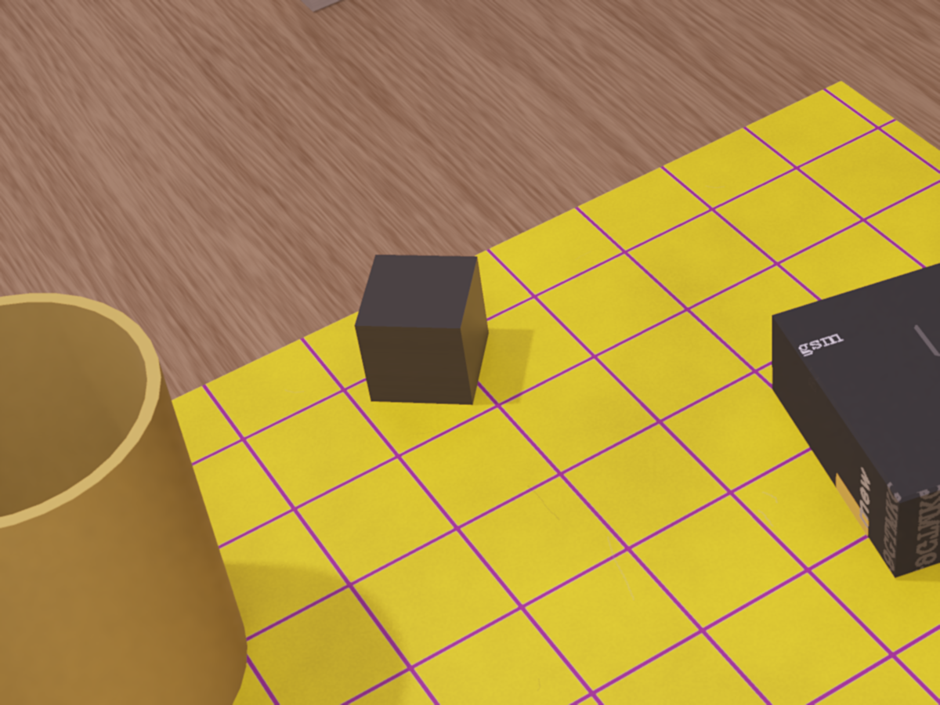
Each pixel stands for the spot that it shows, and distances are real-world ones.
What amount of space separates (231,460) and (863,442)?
177mm

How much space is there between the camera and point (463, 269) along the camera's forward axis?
20.68 inches

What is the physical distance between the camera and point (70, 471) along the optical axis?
0.47m

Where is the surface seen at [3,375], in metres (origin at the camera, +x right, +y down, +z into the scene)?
(-0.112, 0.006, 0.447)

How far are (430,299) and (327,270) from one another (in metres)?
1.15

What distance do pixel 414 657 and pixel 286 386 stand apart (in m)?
0.11

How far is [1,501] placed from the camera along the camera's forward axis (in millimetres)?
470

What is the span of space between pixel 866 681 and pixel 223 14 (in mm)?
1648

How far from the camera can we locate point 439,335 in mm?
511

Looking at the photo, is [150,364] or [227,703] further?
[227,703]

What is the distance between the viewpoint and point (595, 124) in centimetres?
177.4

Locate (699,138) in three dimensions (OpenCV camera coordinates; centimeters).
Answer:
(21.5, -20.1, 174.0)

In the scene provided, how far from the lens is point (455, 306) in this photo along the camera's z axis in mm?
514

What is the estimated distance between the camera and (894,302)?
0.49 metres

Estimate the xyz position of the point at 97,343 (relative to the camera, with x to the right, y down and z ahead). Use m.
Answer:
(-0.088, -0.002, 0.436)

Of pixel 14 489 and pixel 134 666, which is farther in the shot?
pixel 14 489

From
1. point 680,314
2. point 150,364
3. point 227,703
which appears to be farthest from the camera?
point 680,314

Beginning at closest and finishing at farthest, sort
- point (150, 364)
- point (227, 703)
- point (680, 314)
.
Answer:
point (150, 364) → point (227, 703) → point (680, 314)

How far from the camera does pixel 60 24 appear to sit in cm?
201.4

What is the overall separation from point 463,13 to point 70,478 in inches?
59.74

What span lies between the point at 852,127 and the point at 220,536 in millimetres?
247

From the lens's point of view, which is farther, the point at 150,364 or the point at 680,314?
the point at 680,314

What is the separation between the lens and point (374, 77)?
187.4 centimetres
